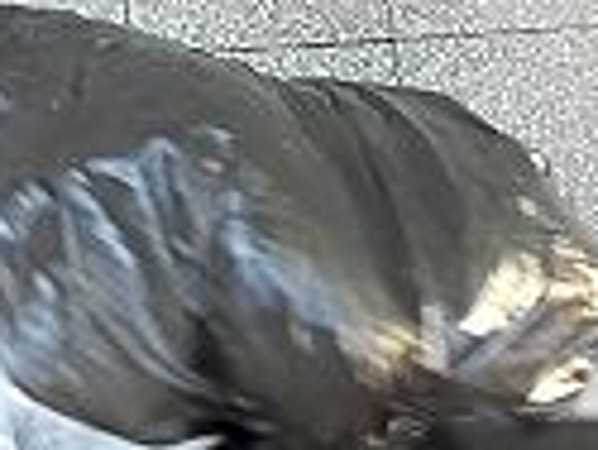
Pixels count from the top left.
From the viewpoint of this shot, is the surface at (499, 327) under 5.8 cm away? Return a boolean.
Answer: false
